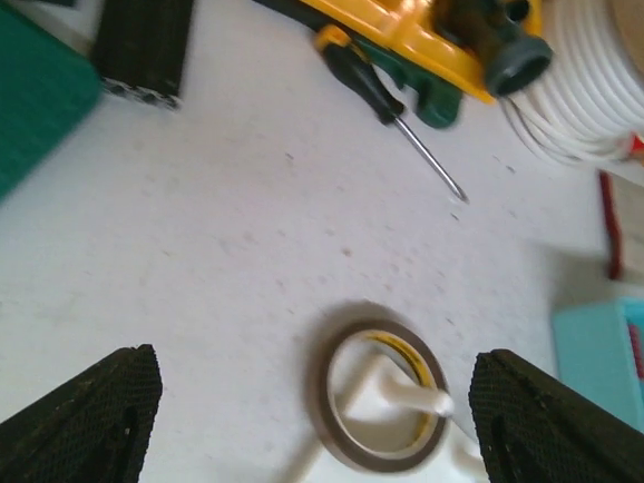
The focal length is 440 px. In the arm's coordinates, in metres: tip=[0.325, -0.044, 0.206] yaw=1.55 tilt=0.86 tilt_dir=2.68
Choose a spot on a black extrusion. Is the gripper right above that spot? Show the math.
Black extrusion: at (145, 26)
Going straight down, the gripper lands at: (180, 363)
Error right in the picture ≈ -0.048 m
Error up in the picture ≈ 0.218 m
Picture right, in the arm's axes = (cos(yaw), sin(yaw)) = (cos(1.55), sin(1.55)) = (0.021, 1.000)
Picture up, in the arm's axes = (-sin(yaw), cos(yaw)) = (-1.000, 0.021)
Move = error right * picture right + error up * picture up = -0.048 * (0.021, 1.000) + 0.218 * (-1.000, 0.021) = (-0.219, -0.043) m
Target = tip + move = (0.325, -0.044) + (-0.219, -0.043) = (0.106, -0.087) m
Length of the move = sqrt((-0.219)^2 + (-0.043)^2) = 0.223 m
Lined up (within 0.02 m)? 0.223 >= 0.02, so no
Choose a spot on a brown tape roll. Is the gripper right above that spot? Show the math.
Brown tape roll: at (410, 352)
Going straight down, the gripper lands at: (180, 363)
Error right in the picture ≈ 0.159 m
Error up in the picture ≈ 0.008 m
Picture right, in the arm's axes = (cos(yaw), sin(yaw)) = (cos(1.55), sin(1.55)) = (0.021, 1.000)
Picture up, in the arm's axes = (-sin(yaw), cos(yaw)) = (-1.000, 0.021)
Move = error right * picture right + error up * picture up = 0.159 * (0.021, 1.000) + 0.008 * (-1.000, 0.021) = (-0.005, 0.159) m
Target = tip + move = (0.325, -0.044) + (-0.005, 0.159) = (0.320, 0.115) m
Length of the move = sqrt((-0.005)^2 + 0.159^2) = 0.159 m
Lined up (within 0.02 m)? 0.159 >= 0.02, so no
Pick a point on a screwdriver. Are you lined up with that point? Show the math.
Screwdriver: at (348, 62)
Going straight down, the gripper lands at: (180, 363)
Error right in the picture ≈ 0.108 m
Error up in the picture ≈ 0.235 m
Picture right, in the arm's axes = (cos(yaw), sin(yaw)) = (cos(1.55), sin(1.55)) = (0.021, 1.000)
Picture up, in the arm's axes = (-sin(yaw), cos(yaw)) = (-1.000, 0.021)
Move = error right * picture right + error up * picture up = 0.108 * (0.021, 1.000) + 0.235 * (-1.000, 0.021) = (-0.233, 0.113) m
Target = tip + move = (0.325, -0.044) + (-0.233, 0.113) = (0.092, 0.069) m
Length of the move = sqrt((-0.233)^2 + 0.113^2) = 0.259 m
Lined up (within 0.02 m)? 0.259 >= 0.02, so no
